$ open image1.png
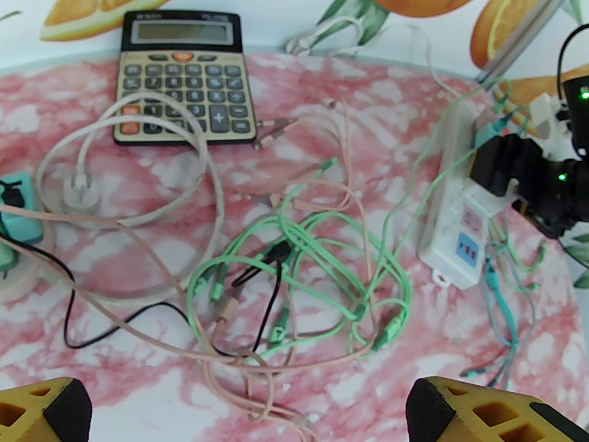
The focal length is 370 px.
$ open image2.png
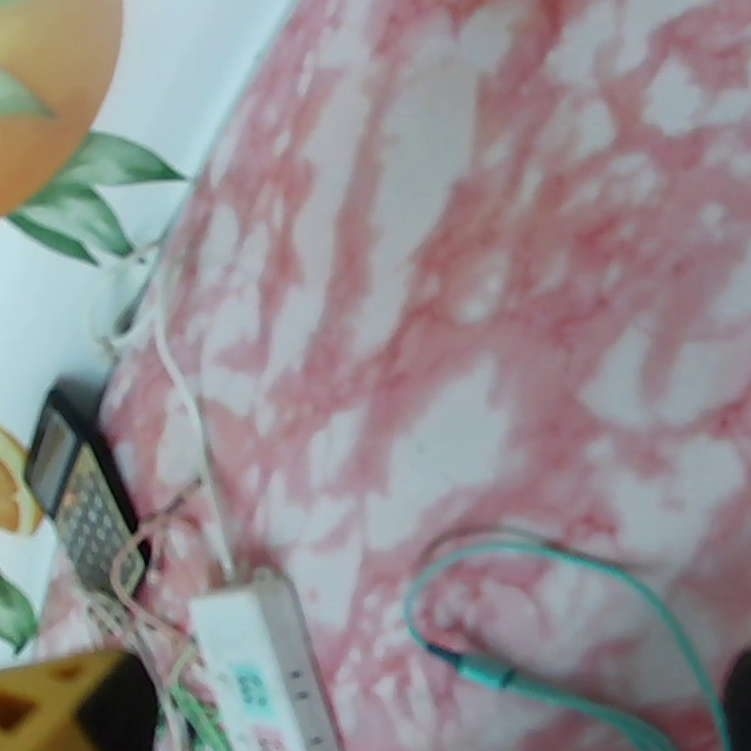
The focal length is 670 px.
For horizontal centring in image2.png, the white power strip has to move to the right.
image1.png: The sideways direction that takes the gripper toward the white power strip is right.
